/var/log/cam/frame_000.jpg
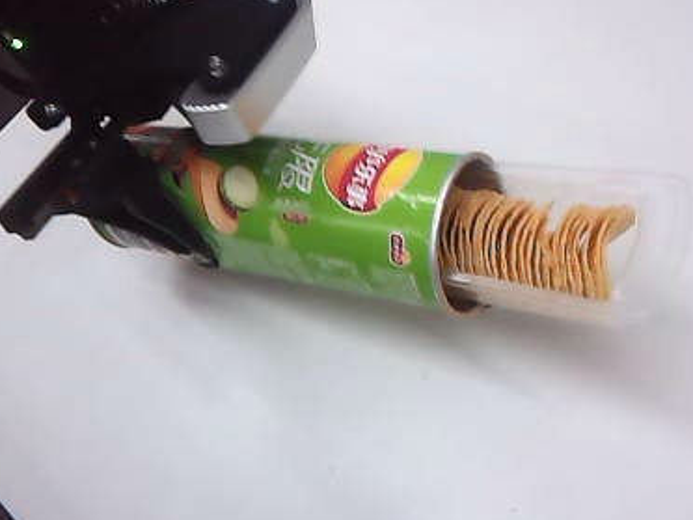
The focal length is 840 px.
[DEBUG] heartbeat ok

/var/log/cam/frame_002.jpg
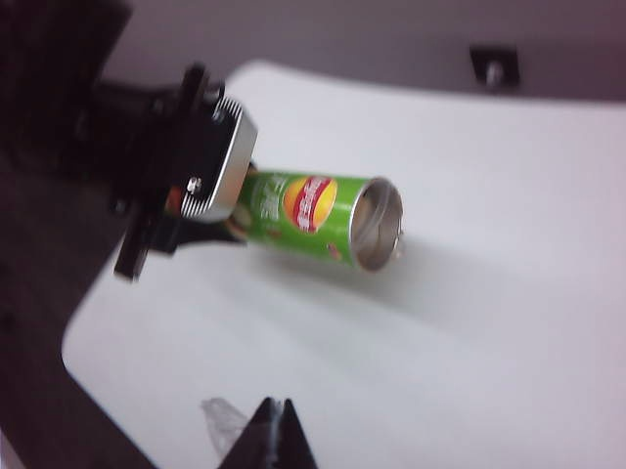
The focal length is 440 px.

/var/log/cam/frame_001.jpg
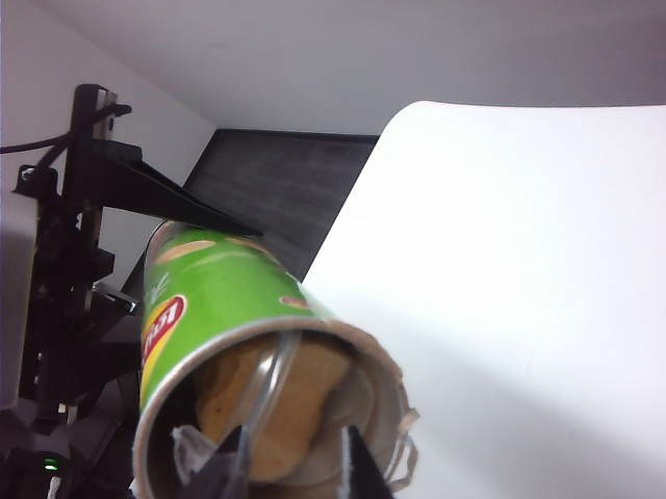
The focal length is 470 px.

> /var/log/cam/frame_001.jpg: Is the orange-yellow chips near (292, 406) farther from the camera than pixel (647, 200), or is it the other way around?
That would be pixel (647, 200).
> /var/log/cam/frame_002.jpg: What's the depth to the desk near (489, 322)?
Close to 34 centimeters.
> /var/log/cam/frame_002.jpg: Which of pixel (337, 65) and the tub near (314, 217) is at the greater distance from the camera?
It would be pixel (337, 65).
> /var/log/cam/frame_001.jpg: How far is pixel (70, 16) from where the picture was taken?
It's roughly 241 centimeters from the lens.
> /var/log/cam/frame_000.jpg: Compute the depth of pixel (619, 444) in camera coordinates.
It's roughly 36 centimeters from the lens.
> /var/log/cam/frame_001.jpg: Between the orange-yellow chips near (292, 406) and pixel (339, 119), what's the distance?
190 centimeters or so.
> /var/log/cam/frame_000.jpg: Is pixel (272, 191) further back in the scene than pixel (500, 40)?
No
